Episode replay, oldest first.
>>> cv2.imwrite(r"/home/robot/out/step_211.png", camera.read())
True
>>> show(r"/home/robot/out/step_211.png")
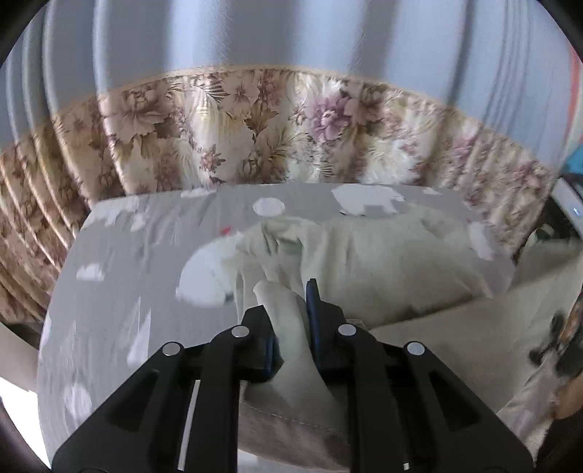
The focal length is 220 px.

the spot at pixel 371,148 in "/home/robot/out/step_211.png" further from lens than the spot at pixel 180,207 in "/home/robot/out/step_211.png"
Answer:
yes
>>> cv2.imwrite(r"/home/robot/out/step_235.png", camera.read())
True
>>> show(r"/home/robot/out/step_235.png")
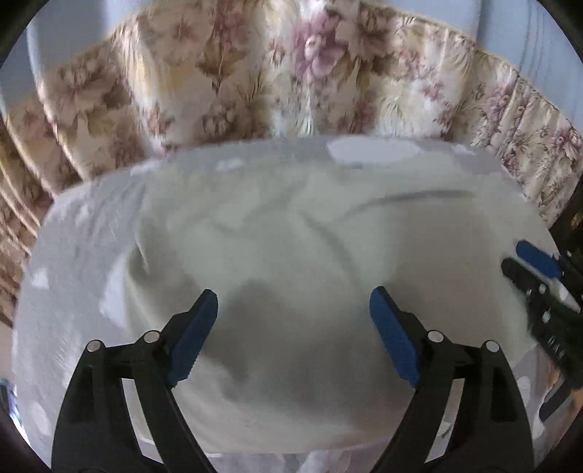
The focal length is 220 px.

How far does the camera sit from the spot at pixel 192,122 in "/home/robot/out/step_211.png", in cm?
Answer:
37.0
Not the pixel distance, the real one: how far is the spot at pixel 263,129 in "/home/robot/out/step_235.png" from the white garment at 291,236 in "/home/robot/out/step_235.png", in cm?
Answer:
35.1
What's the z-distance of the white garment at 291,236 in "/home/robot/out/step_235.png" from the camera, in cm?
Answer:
16.3
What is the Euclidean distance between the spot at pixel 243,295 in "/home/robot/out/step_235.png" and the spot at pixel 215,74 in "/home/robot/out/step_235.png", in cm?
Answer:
33.8
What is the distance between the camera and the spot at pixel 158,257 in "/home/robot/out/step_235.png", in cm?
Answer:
15.0
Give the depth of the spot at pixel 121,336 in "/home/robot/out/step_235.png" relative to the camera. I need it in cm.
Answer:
15.4
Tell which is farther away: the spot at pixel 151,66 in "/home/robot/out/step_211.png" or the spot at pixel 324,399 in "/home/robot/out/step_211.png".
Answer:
spot at pixel 151,66 in "/home/robot/out/step_211.png"
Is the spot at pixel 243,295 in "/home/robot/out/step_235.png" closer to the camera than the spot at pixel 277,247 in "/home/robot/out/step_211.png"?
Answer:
yes
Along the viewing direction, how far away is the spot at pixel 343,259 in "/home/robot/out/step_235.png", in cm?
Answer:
15.4
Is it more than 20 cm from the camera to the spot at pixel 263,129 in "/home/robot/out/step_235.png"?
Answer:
yes
